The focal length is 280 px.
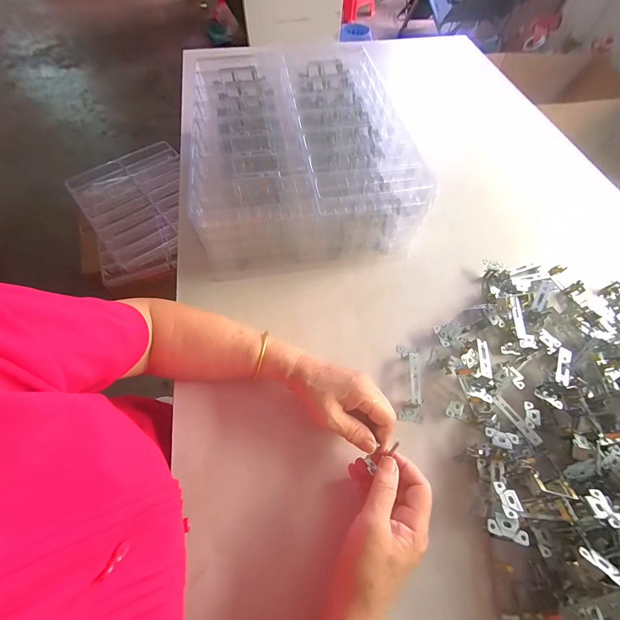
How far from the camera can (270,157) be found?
0.434m

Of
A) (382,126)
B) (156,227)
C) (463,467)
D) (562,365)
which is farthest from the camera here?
(156,227)

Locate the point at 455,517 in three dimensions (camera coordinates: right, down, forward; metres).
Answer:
(0.168, 0.240, 0.325)

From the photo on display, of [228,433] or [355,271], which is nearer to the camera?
[228,433]

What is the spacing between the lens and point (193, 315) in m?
0.366

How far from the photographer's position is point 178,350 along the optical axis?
351 mm

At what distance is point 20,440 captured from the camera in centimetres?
17.7

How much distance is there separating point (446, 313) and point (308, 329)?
22.5cm

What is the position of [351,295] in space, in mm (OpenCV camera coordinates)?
(68, -23, 465)

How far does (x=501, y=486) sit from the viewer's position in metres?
0.297

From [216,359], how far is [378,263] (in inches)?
12.38

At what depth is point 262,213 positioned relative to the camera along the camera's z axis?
38.5 centimetres

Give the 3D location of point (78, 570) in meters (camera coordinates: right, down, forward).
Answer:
(-0.144, 0.161, 0.174)

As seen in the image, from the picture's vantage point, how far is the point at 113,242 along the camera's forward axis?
0.780 metres

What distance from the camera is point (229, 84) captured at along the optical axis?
528 millimetres

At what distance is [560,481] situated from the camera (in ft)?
1.017

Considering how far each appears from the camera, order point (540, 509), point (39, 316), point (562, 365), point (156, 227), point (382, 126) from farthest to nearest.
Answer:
point (156, 227) → point (382, 126) → point (562, 365) → point (540, 509) → point (39, 316)

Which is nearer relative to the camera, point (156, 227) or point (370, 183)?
point (370, 183)

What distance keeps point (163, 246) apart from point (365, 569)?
0.808 meters

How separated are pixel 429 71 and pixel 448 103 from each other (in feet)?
0.421

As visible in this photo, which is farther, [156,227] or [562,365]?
[156,227]

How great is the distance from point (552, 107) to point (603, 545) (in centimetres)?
192.8

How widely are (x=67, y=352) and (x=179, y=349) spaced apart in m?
0.119
